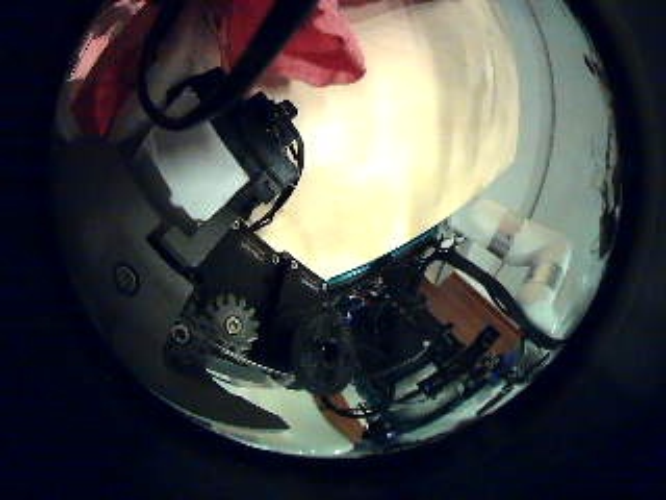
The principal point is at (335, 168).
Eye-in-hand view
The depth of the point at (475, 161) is 21.8 centimeters.
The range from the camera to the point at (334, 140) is 12.5 centimeters.
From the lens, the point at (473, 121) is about 18.5 centimeters away.
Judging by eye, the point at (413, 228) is 20.1 centimeters from the camera.
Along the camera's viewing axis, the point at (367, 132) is 13.2 centimeters out.
